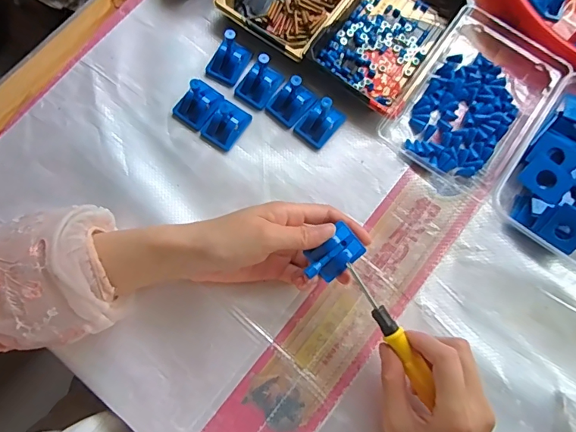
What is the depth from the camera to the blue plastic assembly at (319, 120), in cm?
41.4
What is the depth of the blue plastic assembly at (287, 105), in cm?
41.5
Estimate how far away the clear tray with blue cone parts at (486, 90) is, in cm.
42.7
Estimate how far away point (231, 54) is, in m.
0.408
